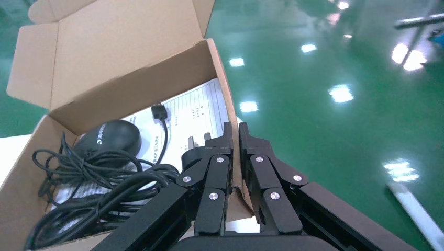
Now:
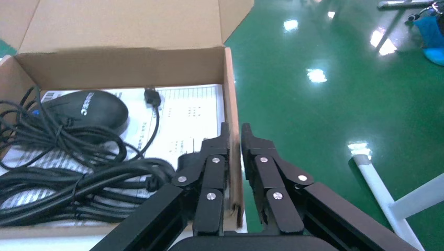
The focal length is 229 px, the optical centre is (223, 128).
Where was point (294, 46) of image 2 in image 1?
[312, 74]
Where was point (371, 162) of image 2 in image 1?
[410, 190]
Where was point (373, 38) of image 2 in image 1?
[395, 57]
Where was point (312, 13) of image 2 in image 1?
[328, 37]
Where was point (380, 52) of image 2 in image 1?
[404, 71]
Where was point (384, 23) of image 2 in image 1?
[403, 41]
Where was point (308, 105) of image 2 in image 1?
[332, 132]
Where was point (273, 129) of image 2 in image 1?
[298, 159]
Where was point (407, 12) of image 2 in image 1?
[427, 27]
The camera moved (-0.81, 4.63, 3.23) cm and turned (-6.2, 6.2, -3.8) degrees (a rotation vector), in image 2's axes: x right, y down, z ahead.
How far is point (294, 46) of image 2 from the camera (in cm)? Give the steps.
Same point in image 1: (312, 74)
Lens distortion: small
Corrected for the turn = (312, 74) rotated by (6.2, -6.2, 3.8) degrees = (291, 55)
Disparity in y = 55 − 46 = 9 px, too small to triangulate
Depth by eye ≈ 152.0 cm
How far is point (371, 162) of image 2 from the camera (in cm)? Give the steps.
Same point in image 1: (410, 190)
Lens distortion: small
Corrected for the turn = (410, 190) rotated by (6.2, -6.2, 3.8) degrees = (365, 171)
Disparity in y = 171 − 162 = 9 px, too small to triangulate
Depth by eye ≈ 105.0 cm
